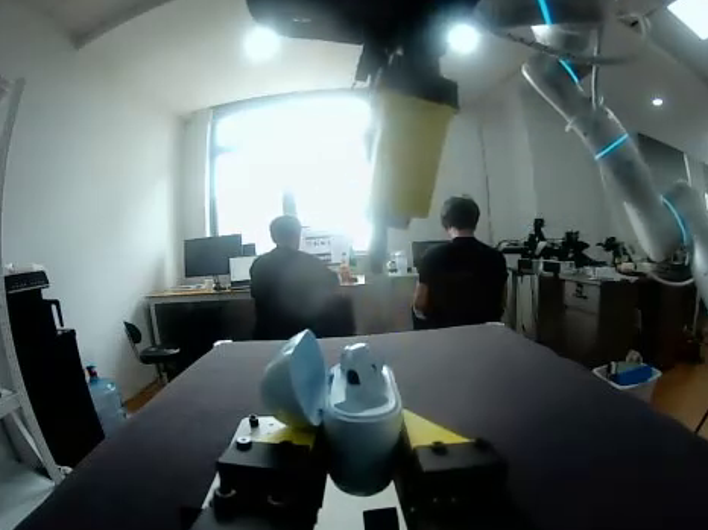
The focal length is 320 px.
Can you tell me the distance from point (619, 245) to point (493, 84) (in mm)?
1897

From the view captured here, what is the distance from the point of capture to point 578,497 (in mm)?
151

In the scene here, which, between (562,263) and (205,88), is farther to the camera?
(205,88)

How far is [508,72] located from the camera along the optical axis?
2313 mm

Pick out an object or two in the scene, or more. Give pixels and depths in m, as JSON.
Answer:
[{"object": "earbud case", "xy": [362, 413], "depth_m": 0.088}]

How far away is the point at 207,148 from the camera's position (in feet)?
8.92

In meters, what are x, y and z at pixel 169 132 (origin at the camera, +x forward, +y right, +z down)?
(2.465, -1.726, -1.278)

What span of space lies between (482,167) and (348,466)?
324.4cm

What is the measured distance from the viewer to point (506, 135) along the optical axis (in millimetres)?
2705

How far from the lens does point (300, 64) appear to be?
2240 millimetres

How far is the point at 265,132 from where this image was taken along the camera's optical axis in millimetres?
2763

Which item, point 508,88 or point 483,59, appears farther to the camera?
point 508,88

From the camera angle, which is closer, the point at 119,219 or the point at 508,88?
the point at 119,219

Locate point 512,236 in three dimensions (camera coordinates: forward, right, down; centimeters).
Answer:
(281.8, 152.7, -30.3)

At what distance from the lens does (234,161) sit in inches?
110.21

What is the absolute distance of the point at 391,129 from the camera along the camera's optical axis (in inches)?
3.66

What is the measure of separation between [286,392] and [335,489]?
18.8 centimetres

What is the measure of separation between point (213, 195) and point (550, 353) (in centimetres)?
300.5
